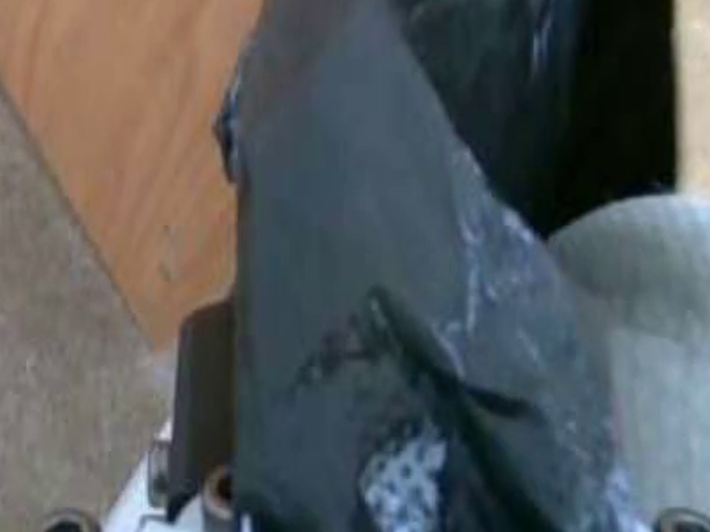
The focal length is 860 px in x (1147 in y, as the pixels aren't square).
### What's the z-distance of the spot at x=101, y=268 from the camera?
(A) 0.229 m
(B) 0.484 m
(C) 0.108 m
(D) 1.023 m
B

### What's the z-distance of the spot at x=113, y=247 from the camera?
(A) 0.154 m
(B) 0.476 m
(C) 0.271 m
B

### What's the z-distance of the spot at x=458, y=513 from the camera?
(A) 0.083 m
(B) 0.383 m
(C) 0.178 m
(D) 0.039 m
A

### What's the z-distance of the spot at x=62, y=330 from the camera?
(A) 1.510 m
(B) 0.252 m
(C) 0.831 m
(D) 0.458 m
D

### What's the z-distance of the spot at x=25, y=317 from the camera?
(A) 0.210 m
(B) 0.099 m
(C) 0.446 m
C

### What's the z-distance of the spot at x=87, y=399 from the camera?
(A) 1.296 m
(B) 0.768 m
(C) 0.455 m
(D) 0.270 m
C

